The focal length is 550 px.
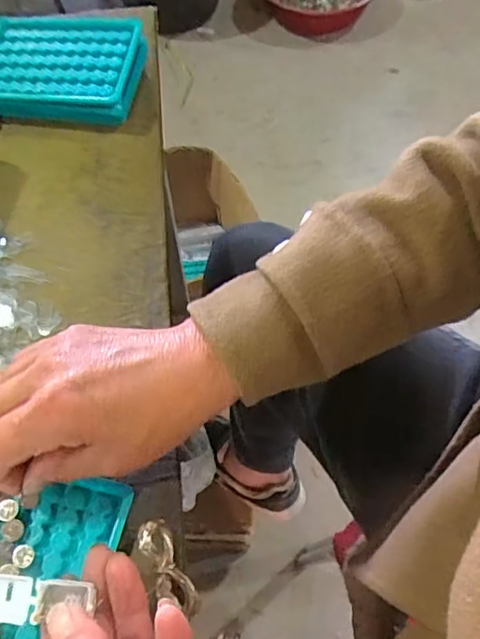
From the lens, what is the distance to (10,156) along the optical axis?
43.2cm

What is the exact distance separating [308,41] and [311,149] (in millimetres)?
383

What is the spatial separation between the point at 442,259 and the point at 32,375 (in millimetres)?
216

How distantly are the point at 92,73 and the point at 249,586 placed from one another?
81.6 centimetres

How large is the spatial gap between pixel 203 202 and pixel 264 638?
31.90 inches

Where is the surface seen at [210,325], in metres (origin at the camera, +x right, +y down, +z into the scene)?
(-0.015, 0.003, 0.276)

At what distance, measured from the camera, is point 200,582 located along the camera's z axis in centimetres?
92.0

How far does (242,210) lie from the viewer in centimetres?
101.5

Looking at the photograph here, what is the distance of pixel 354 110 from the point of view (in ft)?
4.945

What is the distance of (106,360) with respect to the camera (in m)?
0.264

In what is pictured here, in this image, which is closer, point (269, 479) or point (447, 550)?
point (447, 550)

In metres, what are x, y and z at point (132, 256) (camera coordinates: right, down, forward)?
(-0.076, -0.044, 0.384)

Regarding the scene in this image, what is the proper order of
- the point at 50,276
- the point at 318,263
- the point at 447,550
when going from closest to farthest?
the point at 318,263, the point at 447,550, the point at 50,276

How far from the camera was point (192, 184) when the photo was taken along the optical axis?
1098mm

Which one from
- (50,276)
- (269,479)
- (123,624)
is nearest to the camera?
(123,624)

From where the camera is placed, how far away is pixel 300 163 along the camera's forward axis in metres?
1.407

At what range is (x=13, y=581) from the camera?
23.9 centimetres

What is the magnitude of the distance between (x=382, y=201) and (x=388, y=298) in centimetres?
5.3

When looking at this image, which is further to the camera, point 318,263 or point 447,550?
point 447,550

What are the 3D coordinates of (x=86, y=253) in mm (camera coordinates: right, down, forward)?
(-108, -46, 385)

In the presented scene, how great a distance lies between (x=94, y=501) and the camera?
0.297m

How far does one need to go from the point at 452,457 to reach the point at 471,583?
190 mm

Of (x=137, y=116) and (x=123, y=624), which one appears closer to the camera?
(x=123, y=624)
